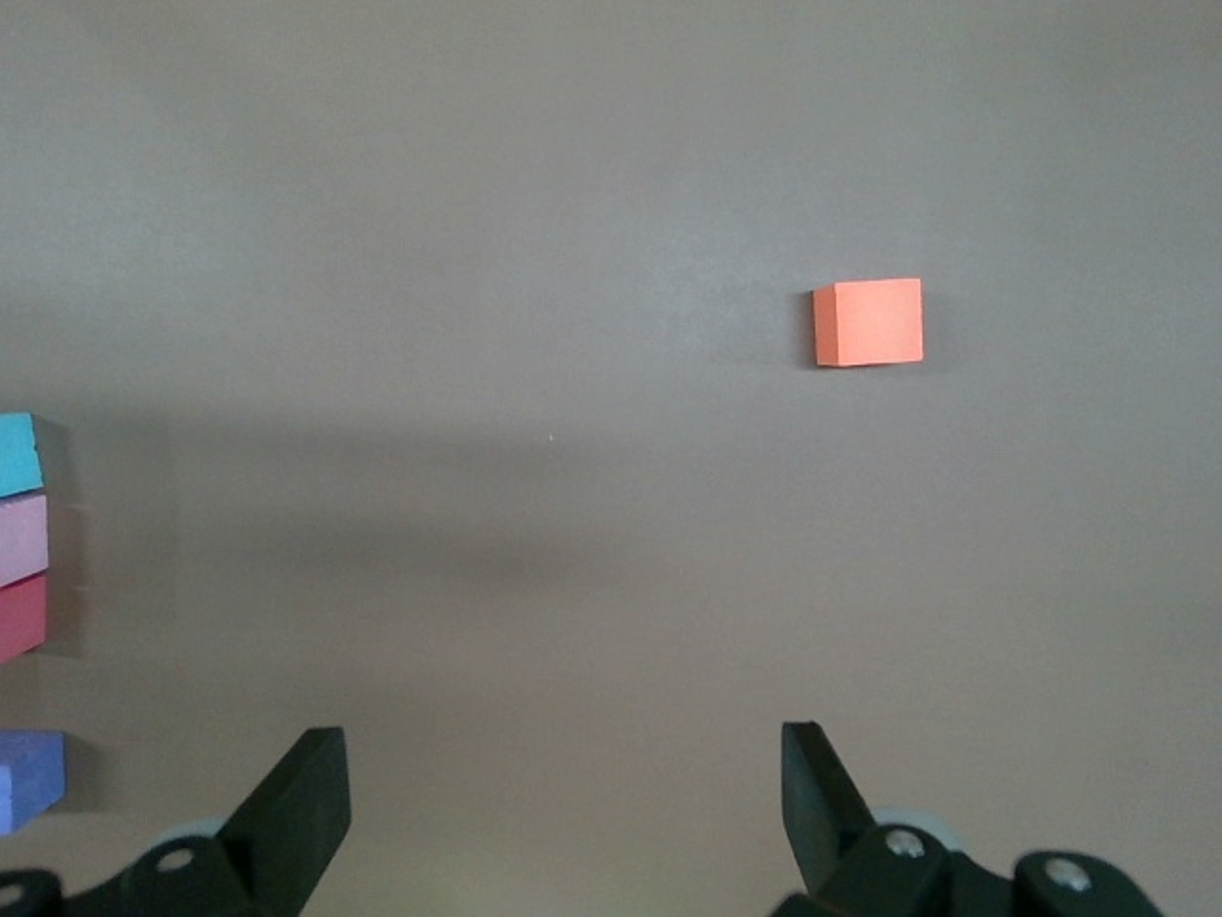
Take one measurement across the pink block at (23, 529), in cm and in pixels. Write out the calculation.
Physical size ≈ 6.7 cm
Edge pixels: (23, 495), (23, 577)
Apparent size = 577 - 495 = 82 px
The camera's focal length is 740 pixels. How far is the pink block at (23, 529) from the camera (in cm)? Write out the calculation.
Depth = focal length · physical size / apparent size = 740 · 6.7 / 82 = 60.5 cm
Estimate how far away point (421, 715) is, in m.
0.63
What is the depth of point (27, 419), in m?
0.59
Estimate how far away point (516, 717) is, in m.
0.63
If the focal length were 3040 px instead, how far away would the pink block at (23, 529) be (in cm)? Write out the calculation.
Depth = focal length · physical size / apparent size = 3040 · 6.7 / 82 = 248.4 cm
